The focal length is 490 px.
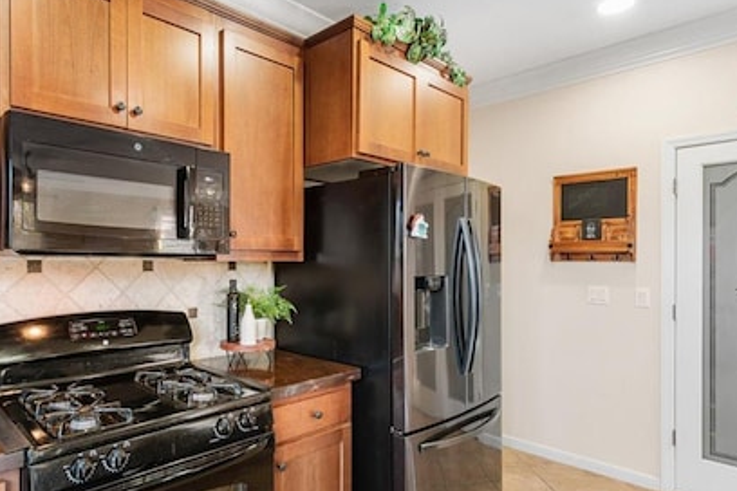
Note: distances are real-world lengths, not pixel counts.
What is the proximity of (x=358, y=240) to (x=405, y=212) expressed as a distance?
0.24 meters

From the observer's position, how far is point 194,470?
138 centimetres

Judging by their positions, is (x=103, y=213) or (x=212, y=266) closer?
(x=103, y=213)

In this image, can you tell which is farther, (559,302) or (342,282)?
(559,302)

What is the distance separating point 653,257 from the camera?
3326 mm

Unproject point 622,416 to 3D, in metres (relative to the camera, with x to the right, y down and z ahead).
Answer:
(1.57, 1.10, 3.40)

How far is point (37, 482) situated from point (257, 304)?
1.17 m

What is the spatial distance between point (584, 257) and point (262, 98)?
8.02ft

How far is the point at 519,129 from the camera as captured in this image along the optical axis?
3.86 meters

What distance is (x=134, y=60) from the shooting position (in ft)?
5.43

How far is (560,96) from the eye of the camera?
370 cm

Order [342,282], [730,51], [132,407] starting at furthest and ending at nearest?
[730,51]
[342,282]
[132,407]

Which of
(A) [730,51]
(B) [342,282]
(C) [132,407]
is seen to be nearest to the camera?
(C) [132,407]

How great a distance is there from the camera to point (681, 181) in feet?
10.7

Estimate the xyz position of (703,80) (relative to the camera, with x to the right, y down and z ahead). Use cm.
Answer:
(185, -92, 323)

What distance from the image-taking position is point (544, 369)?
3.71 meters

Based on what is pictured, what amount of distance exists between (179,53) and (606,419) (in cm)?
334

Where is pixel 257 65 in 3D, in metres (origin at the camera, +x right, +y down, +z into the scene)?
(-0.49, -0.77, 2.12)

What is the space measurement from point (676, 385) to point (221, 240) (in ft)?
9.42

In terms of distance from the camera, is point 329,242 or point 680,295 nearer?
point 329,242

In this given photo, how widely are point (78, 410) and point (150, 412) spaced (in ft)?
0.70

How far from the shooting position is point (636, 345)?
336cm

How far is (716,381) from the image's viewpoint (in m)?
3.13
